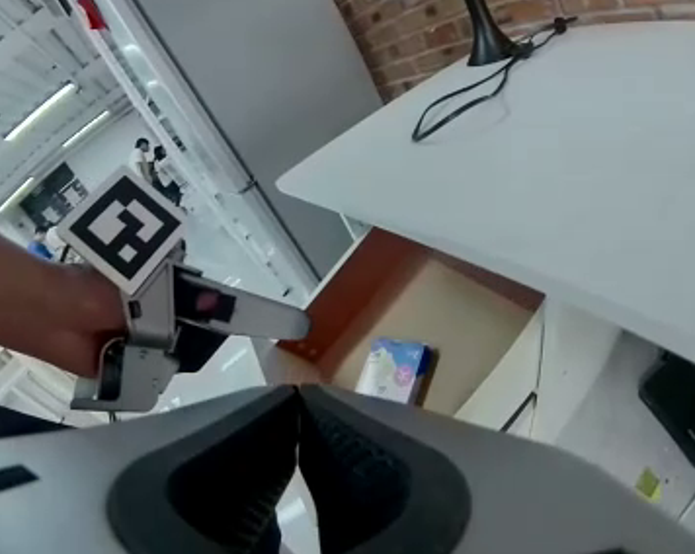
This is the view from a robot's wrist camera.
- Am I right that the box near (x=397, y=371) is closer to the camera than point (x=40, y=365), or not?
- Yes
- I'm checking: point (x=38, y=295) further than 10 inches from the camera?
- No
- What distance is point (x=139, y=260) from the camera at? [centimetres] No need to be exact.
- About 15 centimetres
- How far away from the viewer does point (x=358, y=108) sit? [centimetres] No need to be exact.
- About 82 centimetres
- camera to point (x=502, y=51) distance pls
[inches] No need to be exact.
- About 15 inches
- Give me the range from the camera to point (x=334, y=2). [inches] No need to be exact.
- About 26 inches
